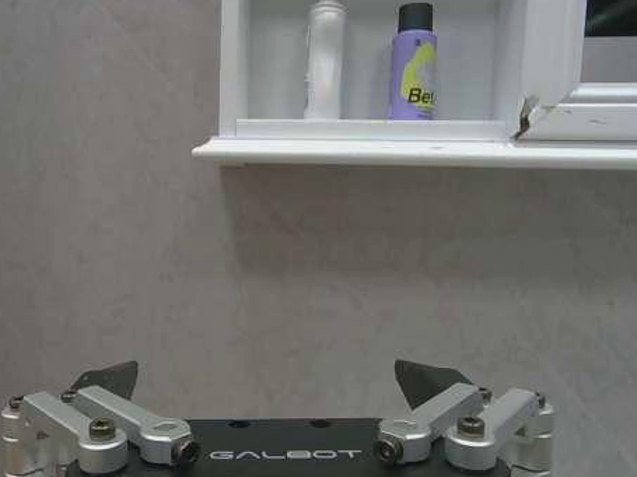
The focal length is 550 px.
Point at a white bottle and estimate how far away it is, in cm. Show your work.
Location: (324, 49)
Endpoints: (306, 47), (344, 49)
Span in the image = sqrt((344 - 306)^2 + (49 - 47)^2) = 38 px
Real span ≈ 3.8 cm
Distance = focal length * real span / span in the image = 550 * 3.8 / 38 = 55.0 cm
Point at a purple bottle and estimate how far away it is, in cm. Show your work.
Location: (417, 62)
Endpoints: (392, 61), (436, 62)
Span in the image = sqrt((436 - 392)^2 + (62 - 61)^2) = 44 px
Real span ≈ 4.2 cm
Distance = focal length * real span / span in the image = 550 * 4.2 / 44 = 52.5 cm
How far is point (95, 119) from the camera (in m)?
0.656
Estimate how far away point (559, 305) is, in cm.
59.3
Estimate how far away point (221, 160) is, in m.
0.524
